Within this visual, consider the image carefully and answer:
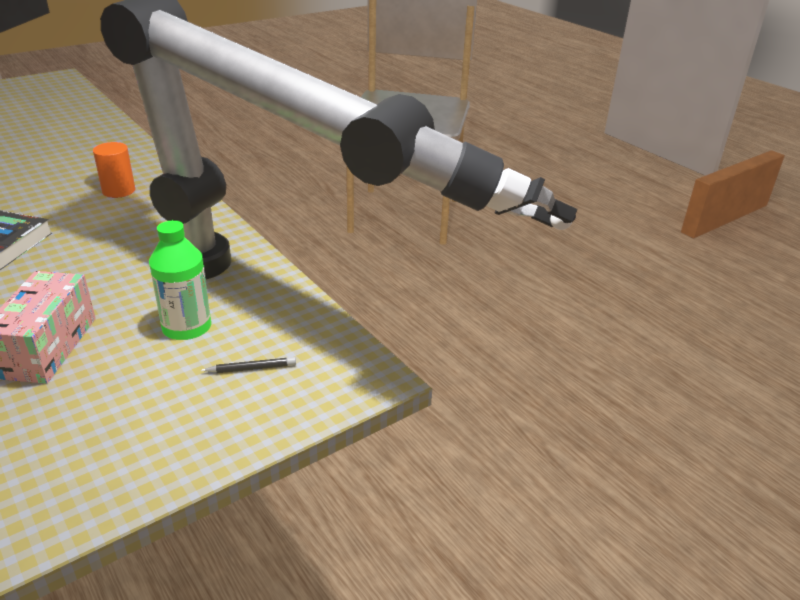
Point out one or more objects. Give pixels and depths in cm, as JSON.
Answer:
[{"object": "box", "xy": [43, 325], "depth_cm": 82.3}, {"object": "cylinder", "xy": [114, 169], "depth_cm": 119.9}]

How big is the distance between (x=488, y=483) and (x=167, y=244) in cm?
127.1

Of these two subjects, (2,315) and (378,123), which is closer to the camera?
(378,123)

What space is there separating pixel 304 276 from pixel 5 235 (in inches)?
17.55

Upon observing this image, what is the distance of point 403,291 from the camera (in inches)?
102.81

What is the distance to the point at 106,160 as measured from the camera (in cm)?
118.8

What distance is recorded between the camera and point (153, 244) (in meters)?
1.106

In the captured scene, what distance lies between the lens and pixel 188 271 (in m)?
0.867

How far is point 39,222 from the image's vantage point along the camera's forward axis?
3.609 feet

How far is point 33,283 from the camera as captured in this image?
0.887 meters

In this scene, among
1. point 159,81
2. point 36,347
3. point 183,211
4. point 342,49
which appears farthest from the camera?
point 342,49

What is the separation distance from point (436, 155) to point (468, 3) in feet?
7.425

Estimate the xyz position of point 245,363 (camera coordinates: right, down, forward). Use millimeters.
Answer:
(-185, 76, 867)

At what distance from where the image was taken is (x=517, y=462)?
1.953m

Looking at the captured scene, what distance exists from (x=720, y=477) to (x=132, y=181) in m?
1.628

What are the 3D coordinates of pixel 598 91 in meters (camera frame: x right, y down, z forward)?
(1.231, -1.293, 4.502)

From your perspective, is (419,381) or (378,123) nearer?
(378,123)

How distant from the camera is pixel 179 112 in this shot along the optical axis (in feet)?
3.024
